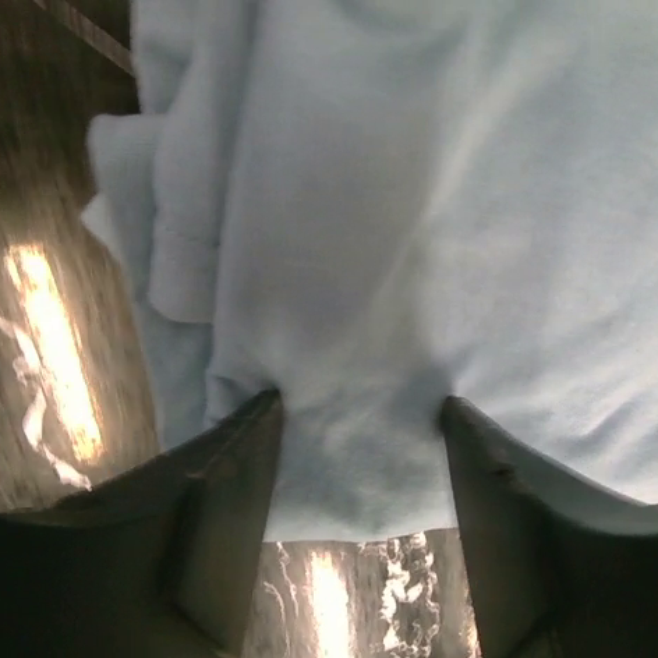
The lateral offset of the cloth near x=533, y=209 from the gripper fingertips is 43 mm to the right.
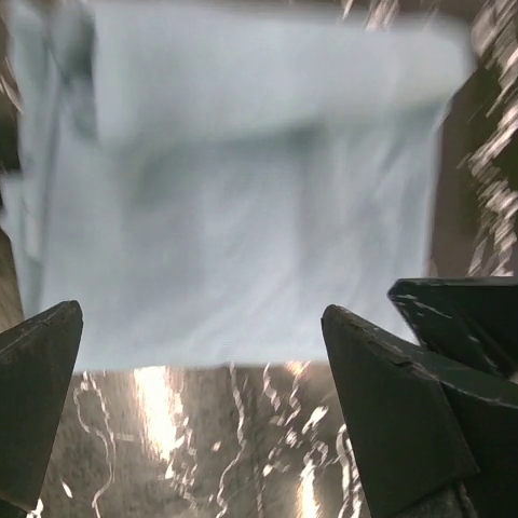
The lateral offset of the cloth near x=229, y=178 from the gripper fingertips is 14 mm to the right.
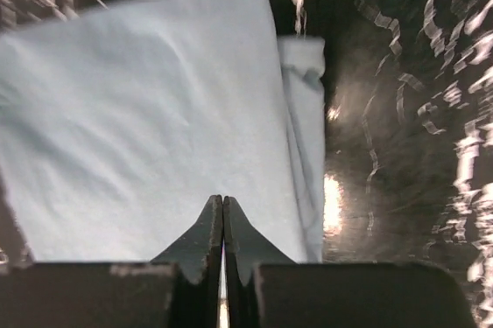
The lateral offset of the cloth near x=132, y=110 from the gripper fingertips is 65 mm to the left.
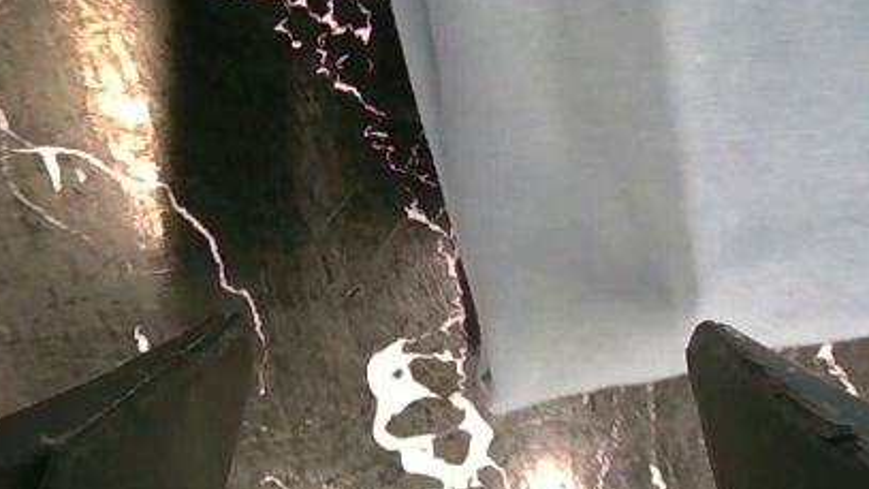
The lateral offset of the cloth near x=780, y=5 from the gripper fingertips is 48 mm to the right.
